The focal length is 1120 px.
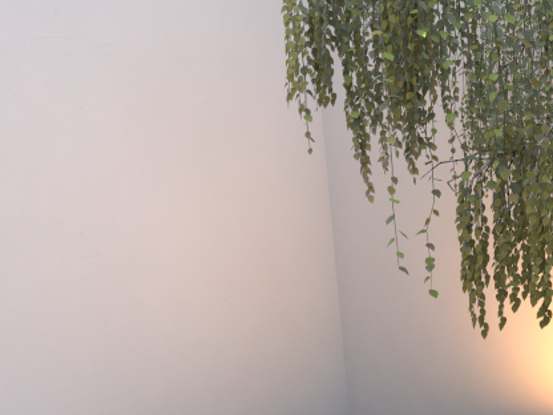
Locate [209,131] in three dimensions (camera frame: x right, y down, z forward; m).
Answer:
(-0.30, -0.33, 5.17)

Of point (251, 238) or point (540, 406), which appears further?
point (251, 238)

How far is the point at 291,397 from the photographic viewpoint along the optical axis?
5.34 meters

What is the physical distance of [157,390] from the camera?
4903 millimetres

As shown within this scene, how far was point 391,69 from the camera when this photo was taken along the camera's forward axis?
9.80ft

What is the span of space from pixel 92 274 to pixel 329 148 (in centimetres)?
138

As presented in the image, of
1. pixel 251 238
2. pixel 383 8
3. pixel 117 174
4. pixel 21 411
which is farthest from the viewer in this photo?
pixel 251 238

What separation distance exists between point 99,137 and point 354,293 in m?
1.44

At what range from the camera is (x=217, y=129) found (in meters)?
5.20

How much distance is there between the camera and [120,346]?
15.8ft

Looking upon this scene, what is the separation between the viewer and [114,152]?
488 centimetres

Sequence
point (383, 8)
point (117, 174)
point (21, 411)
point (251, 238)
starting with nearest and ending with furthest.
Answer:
point (383, 8)
point (21, 411)
point (117, 174)
point (251, 238)

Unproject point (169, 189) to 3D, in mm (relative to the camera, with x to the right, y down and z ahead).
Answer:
(-460, -65, 5022)

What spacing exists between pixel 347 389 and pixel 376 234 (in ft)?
2.68

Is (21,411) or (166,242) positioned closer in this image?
(21,411)

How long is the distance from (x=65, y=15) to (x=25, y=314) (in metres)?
1.21

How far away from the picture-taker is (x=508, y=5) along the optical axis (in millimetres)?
2793

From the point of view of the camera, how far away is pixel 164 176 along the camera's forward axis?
5011 mm

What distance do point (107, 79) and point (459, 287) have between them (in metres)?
1.73

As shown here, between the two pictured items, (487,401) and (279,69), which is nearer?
(487,401)

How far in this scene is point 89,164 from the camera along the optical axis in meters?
4.81

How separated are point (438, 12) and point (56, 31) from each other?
7.17 ft

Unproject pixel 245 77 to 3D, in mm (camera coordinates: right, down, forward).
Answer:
(-147, -579, 5315)
